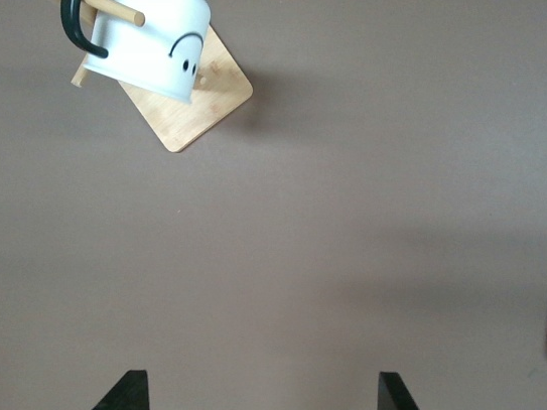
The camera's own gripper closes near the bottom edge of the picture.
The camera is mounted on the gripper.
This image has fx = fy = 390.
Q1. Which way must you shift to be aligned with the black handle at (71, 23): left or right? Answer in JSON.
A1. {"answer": "left"}

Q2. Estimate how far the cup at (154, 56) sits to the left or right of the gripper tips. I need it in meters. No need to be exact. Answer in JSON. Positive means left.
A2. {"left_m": 0.09}

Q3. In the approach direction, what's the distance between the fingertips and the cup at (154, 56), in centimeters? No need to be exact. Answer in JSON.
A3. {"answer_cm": 15}

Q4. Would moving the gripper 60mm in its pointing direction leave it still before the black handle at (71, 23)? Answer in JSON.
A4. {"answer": true}

